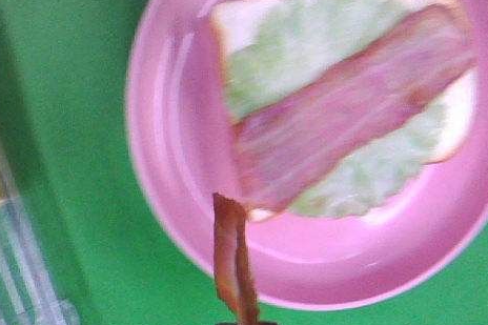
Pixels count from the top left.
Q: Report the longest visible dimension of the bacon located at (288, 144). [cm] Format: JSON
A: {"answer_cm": 13.8}
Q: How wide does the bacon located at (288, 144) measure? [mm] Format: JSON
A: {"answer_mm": 41}
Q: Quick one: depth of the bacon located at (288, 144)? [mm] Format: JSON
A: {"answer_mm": 260}
